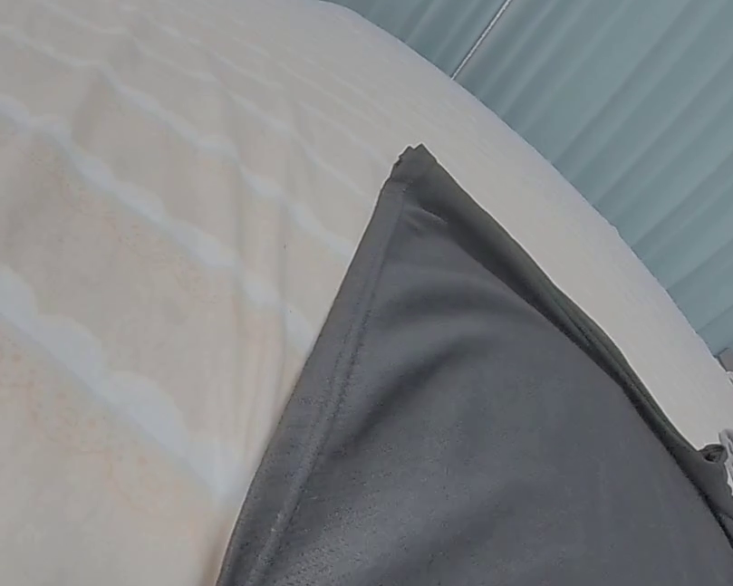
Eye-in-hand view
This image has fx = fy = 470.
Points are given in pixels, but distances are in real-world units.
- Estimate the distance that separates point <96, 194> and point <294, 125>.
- 0.190 meters.
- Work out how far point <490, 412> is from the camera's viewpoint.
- 0.225 meters.
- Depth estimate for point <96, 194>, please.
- 0.170 meters.
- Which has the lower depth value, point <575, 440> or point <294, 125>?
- Point <575, 440>.
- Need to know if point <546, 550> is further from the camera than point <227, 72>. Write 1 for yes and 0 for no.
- 0
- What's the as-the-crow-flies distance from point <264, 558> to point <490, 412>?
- 0.146 meters.
